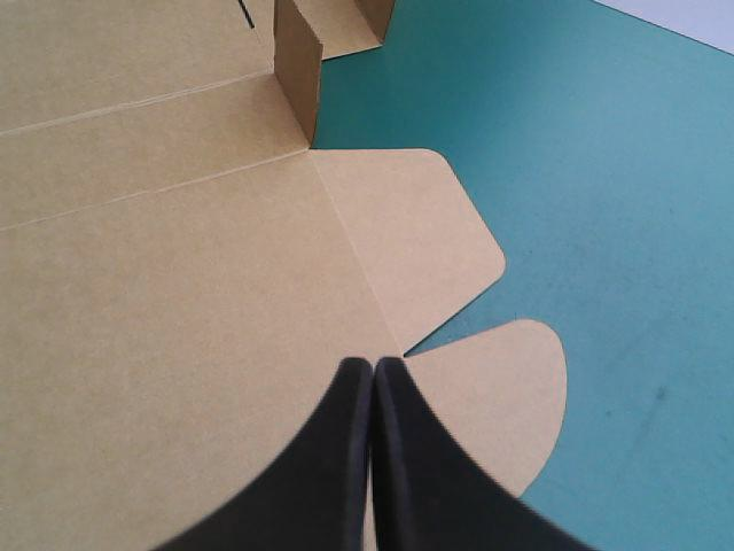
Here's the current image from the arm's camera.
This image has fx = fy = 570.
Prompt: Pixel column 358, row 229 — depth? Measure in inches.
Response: Estimated at 16 inches.

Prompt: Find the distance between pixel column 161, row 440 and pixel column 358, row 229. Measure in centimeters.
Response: Just about 18 centimeters.

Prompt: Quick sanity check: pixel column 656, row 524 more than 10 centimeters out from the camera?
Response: Yes

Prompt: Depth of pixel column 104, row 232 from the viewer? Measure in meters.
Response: Close to 0.39 meters.

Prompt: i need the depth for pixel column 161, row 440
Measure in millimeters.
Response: It's about 323 millimeters away.

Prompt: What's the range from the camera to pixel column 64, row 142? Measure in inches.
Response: 17 inches or so.

